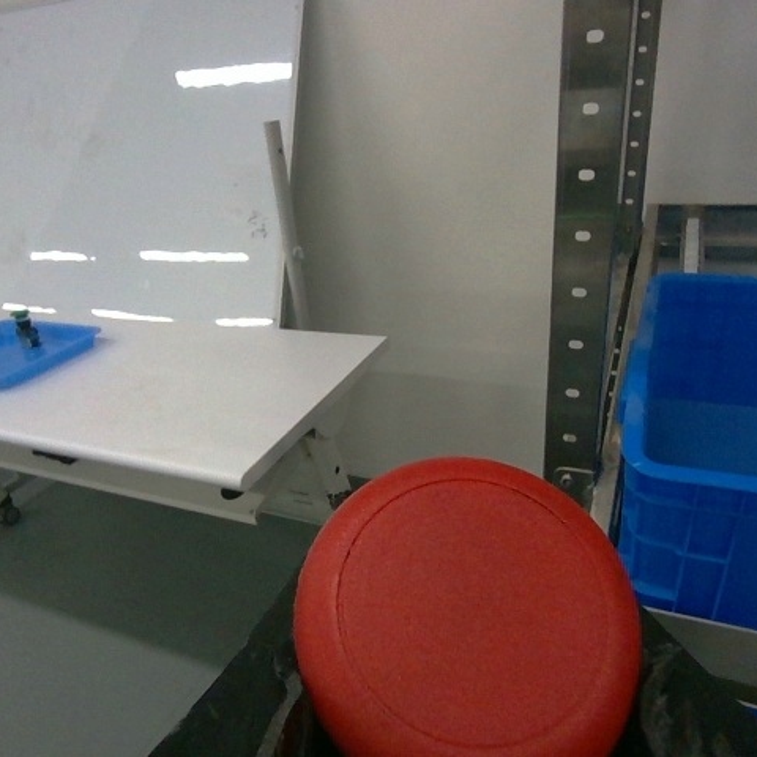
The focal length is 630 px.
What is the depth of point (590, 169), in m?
0.515
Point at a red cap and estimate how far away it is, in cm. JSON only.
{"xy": [467, 607], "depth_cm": 6.8}
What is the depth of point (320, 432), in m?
1.090
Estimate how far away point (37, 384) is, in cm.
115.4
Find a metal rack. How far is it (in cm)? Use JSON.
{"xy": [590, 238], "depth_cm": 54.0}
